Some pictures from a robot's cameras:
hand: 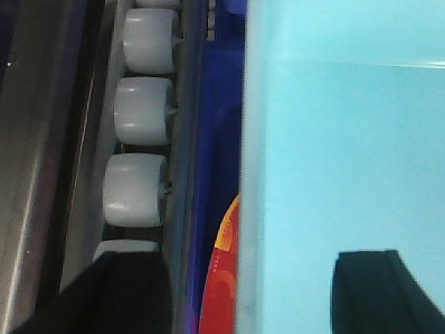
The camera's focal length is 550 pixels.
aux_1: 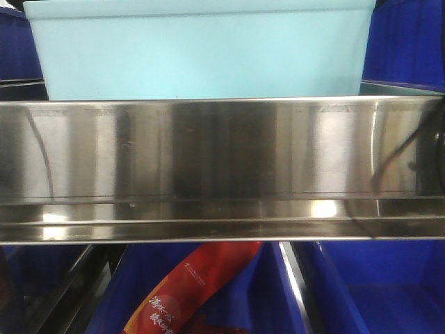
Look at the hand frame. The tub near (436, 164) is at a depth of 219 millimetres.
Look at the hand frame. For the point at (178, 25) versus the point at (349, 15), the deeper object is the point at (178, 25).
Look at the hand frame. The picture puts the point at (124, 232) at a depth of 238 millimetres.
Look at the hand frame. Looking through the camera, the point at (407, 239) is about 215 millimetres away.
